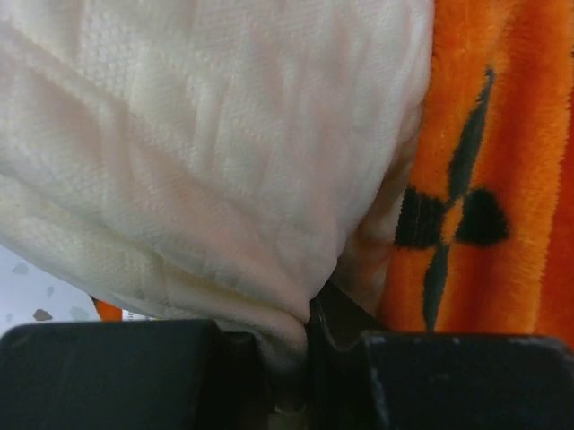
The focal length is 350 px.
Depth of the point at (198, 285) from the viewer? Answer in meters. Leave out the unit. 0.08
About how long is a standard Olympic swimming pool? 50 metres
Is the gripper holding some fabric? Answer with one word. Yes
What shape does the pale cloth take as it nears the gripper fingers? It narrows like a funnel to a pinched point.
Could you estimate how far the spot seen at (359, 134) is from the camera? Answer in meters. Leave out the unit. 0.09
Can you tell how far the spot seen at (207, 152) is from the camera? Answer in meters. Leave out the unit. 0.07
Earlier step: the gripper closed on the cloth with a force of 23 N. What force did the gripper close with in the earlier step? 23 N
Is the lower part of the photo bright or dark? Mostly dark
